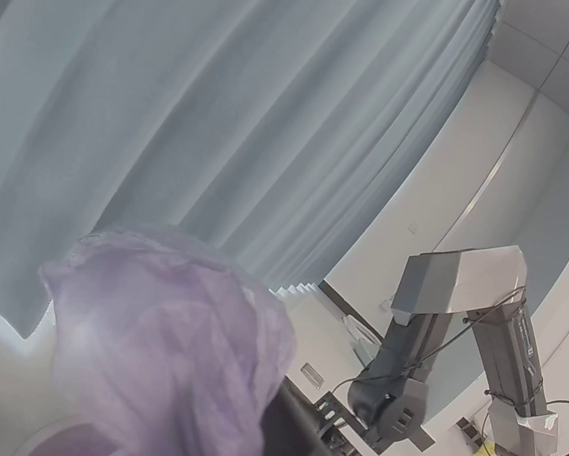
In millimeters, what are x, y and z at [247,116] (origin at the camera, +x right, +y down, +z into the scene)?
(-61, -195, 481)

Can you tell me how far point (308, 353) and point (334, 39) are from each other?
1.29 m

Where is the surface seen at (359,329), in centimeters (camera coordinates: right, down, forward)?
(59.7, 78.9, 222.4)

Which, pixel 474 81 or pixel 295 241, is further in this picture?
pixel 474 81

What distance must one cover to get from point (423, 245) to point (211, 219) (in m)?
2.26

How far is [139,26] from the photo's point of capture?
274 millimetres

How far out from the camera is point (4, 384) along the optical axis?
30.9 centimetres

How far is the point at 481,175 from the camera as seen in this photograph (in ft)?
7.61

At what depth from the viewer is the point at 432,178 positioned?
8.002 ft

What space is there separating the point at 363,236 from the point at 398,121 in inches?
56.68

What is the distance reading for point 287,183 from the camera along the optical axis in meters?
0.84

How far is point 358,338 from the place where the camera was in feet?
6.58

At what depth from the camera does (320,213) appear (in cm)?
126.7

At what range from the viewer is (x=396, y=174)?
198.1cm

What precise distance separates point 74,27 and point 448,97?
2.26m

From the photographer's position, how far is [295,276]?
5.801 feet

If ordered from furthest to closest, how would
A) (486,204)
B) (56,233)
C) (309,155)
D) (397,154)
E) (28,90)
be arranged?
(486,204) → (397,154) → (309,155) → (56,233) → (28,90)

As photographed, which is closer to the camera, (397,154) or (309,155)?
(309,155)

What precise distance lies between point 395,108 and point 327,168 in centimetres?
44.3

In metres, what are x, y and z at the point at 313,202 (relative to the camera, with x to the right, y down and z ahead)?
(0.110, -0.097, 1.104)

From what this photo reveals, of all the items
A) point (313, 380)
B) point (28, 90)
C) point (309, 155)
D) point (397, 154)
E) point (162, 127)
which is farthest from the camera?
point (397, 154)

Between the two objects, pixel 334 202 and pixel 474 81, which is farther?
pixel 474 81

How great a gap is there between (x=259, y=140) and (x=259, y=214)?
0.26 m
